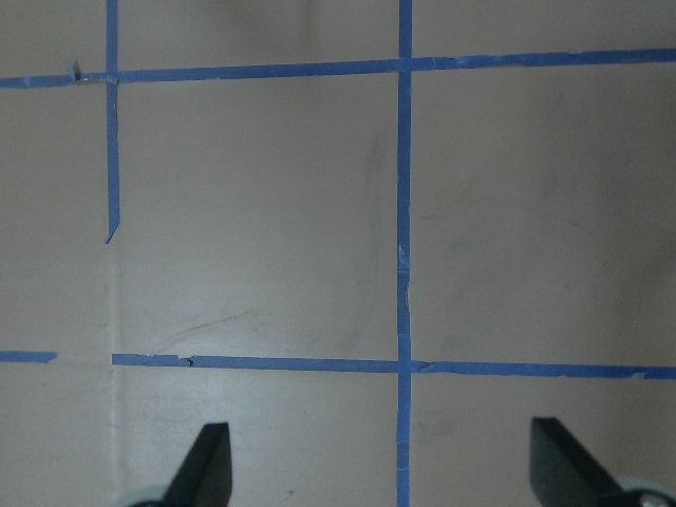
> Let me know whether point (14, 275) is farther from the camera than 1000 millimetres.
no
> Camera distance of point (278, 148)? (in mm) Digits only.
399
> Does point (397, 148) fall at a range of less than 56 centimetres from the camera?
yes
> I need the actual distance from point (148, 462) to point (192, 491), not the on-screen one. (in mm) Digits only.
367
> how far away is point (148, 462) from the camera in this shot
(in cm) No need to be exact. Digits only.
43
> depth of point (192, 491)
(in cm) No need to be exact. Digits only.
11
